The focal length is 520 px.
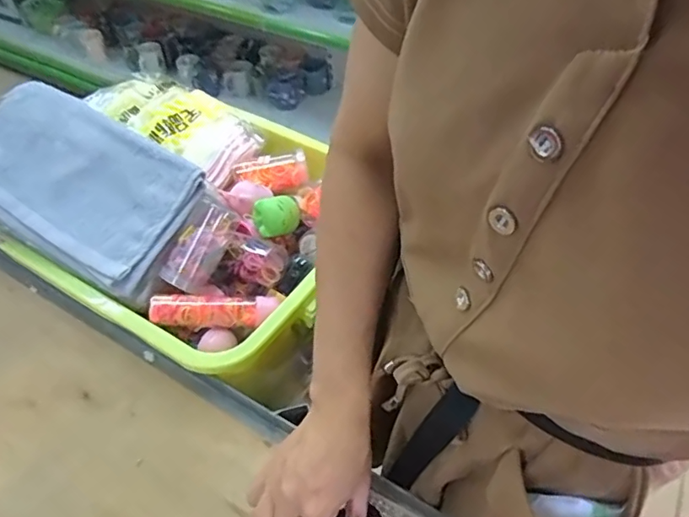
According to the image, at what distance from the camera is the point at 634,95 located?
0.17 m

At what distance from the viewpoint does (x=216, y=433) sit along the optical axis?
0.55 metres

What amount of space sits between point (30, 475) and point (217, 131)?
52.4 centimetres

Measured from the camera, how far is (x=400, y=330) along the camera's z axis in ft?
1.42

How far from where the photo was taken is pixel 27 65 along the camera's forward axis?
2162 mm

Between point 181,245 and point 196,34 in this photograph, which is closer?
point 181,245

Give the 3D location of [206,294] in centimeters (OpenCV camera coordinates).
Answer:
(-16.8, 4.5, 63.3)

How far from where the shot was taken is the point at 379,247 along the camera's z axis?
39.5 cm

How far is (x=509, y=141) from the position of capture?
0.20 m

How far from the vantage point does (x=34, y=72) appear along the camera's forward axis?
87.22 inches

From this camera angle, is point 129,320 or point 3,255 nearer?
point 129,320

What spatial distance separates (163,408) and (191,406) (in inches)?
1.17

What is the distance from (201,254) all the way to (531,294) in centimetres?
46.0

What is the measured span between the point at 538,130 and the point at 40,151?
0.68 meters

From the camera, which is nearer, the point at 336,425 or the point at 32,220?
the point at 336,425

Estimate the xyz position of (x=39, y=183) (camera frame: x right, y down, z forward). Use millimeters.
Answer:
(-385, -93, 668)

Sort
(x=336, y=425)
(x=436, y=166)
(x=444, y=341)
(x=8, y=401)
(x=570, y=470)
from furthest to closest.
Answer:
(x=8, y=401), (x=336, y=425), (x=570, y=470), (x=444, y=341), (x=436, y=166)

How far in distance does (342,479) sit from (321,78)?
168.2cm

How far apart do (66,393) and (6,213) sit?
0.818 feet

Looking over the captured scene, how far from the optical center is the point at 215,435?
0.55 m

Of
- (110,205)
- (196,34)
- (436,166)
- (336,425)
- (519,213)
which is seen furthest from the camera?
(196,34)

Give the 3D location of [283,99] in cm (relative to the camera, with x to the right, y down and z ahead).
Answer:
(-20.9, -54.6, 182.7)

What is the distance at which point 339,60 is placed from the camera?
1871 mm
